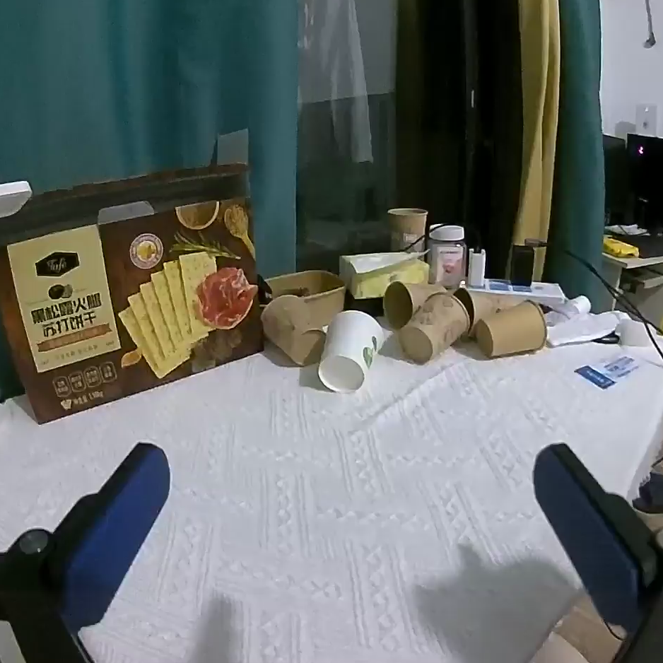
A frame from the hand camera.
1. If a detector's box slid from the plain cup near <517, 328> onto the white paper cup near <353, 344> by mistake, did it slide right or left?
A. right B. left
B.
2. Which direction, left or right, would the white paper cup near <353, 344> need to go to end up on the other side of the plain cup near <517, 328> as seen by the camera?
A. right B. left
A.
